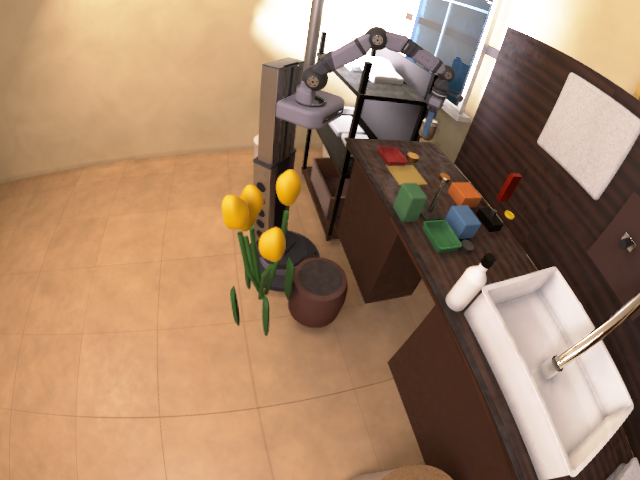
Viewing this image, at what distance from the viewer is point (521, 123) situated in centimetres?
125.1

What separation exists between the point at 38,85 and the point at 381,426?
3568 millimetres

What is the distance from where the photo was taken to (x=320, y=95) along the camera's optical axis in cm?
128.3

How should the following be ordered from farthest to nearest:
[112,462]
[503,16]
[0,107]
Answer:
[0,107], [503,16], [112,462]

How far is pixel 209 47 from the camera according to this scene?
2.06m

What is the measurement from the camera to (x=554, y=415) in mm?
634

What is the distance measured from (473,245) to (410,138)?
917 millimetres

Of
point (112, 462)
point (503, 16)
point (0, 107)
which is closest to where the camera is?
point (112, 462)

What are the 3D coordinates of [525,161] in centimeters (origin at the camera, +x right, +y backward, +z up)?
(100.7, -127.3, 38.5)

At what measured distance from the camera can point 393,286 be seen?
1.60m

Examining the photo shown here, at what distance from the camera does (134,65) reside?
1.95 metres

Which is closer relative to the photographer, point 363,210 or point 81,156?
point 363,210

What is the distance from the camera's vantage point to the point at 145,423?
46.52 inches

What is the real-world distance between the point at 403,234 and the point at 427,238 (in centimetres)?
9.6

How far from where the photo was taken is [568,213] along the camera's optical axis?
1.07m

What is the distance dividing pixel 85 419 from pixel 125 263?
3.406 ft

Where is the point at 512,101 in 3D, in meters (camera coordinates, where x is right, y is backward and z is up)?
(0.977, -1.273, 0.703)

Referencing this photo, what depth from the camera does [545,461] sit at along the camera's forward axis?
0.51 metres

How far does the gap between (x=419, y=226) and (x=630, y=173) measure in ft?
2.98

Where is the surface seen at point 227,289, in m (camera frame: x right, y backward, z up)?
(-0.554, -1.806, -0.297)

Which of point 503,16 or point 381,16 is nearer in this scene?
point 503,16

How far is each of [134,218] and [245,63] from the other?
4.990 ft

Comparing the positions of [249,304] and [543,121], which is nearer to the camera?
[543,121]
